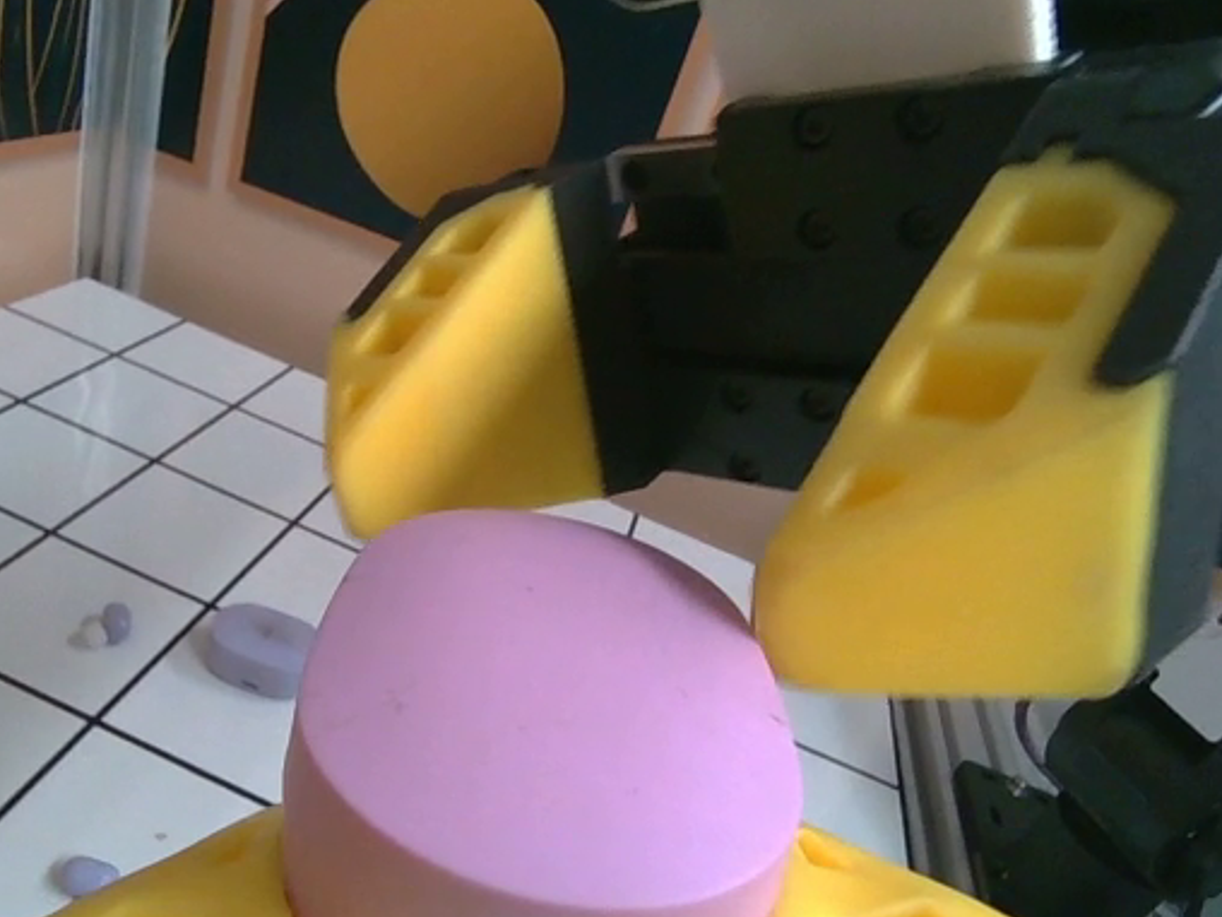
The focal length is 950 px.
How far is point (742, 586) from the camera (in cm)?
70.0
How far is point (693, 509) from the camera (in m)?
0.795
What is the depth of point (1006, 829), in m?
0.540
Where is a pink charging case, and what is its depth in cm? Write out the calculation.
Pixel: (540, 795)
Edge pixels: (288, 761), (783, 860)
Apparent span = sqrt((783 - 288)**2 + (860 - 761)**2) = 505 px
True span ~ 3.5 cm
Distance from the camera = focal length * true span / apparent span = 950 * 3.5 / 505 = 6.6 cm
